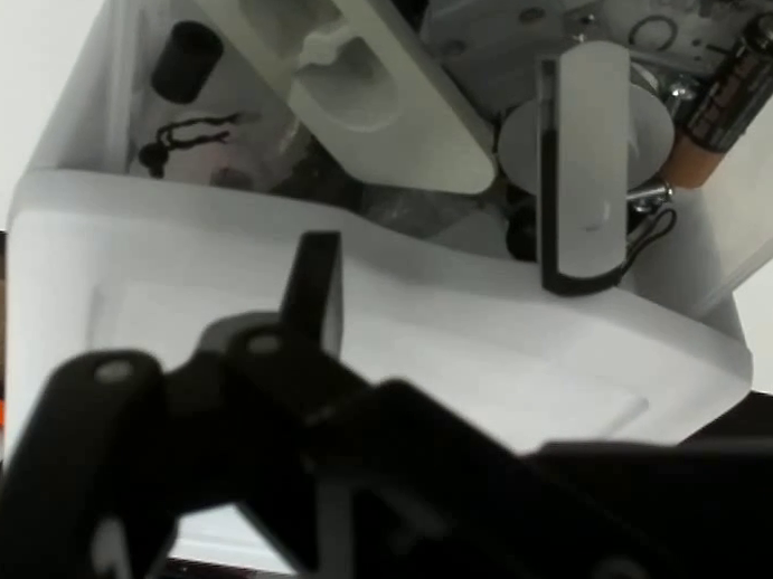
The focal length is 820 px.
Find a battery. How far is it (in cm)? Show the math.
Position in the image: (766, 60)
Edge pixels: (707, 87), (754, 117)
Size in the image = √((754 − 707)² + (117 − 87)²) = 56 px
Actual size ≈ 1.3 cm
Depth = focal length × actual size / size in the image = 820 × 1.3 / 56 = 19.0 cm
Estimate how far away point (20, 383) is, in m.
0.203
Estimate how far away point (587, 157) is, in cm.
17.1
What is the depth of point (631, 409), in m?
0.208
